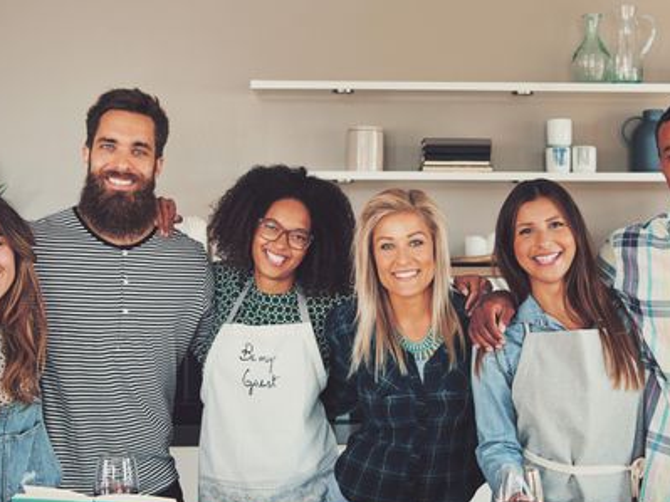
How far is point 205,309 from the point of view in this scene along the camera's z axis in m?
2.52

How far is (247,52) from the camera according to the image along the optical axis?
474 cm

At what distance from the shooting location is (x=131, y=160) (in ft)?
8.33

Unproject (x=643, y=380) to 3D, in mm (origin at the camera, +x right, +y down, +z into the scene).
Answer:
(721, 302, 2168)

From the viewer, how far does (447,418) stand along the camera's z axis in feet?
7.20

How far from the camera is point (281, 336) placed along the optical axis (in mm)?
2392

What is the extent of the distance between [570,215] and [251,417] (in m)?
0.92

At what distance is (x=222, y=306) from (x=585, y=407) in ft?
3.20

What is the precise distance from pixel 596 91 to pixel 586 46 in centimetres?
23

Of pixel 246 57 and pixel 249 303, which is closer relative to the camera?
pixel 249 303

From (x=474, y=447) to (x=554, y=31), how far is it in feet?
9.82

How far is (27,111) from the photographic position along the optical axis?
189 inches

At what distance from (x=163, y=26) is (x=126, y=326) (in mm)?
2697

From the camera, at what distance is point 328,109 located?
15.4ft

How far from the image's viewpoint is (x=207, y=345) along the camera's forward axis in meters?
2.52

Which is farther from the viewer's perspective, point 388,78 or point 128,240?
point 388,78

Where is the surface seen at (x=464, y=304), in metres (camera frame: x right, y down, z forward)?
(0.33, 0.14, 2.37)

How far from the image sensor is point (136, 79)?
15.6 feet

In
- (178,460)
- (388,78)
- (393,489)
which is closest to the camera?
(393,489)

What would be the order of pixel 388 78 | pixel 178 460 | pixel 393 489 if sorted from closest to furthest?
pixel 393 489 → pixel 178 460 → pixel 388 78

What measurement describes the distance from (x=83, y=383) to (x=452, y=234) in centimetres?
259

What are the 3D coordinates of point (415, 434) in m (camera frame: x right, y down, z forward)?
(0.19, 0.43, 2.19)

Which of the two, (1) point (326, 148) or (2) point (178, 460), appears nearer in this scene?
(2) point (178, 460)
